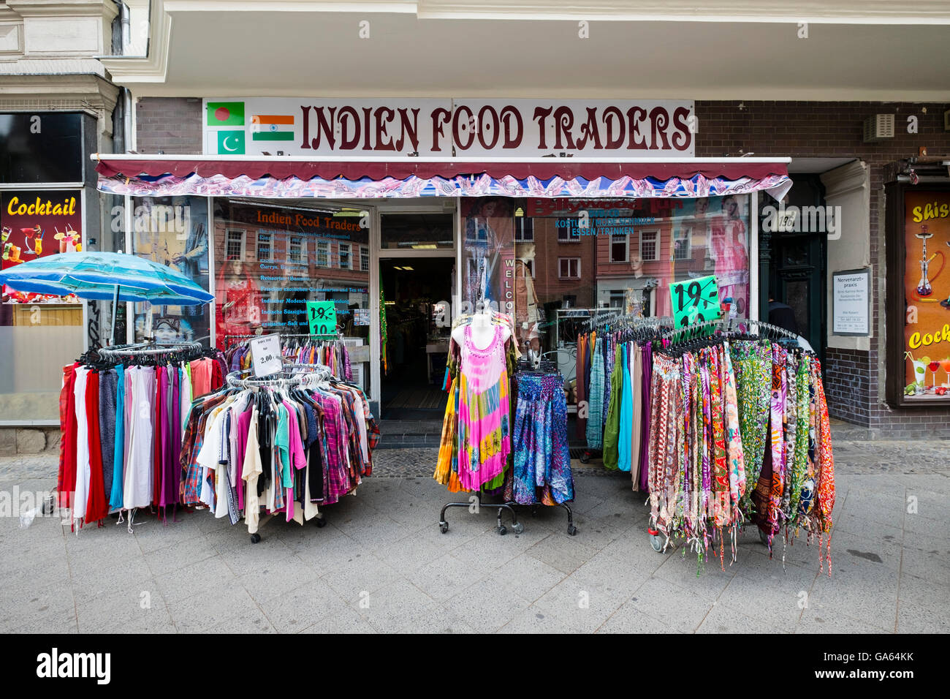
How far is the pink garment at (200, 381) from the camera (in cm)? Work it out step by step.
Opposite edges: (200, 359), (203, 395)
True size: about 33.2 cm
Apparent size = sqrt((203 - 200)^2 + (395 - 359)^2) = 36 px
Focal length: about 490 px
Distance from the camera = focal length * true size / apparent size = 490 * 33.2 / 36 = 451.9 cm
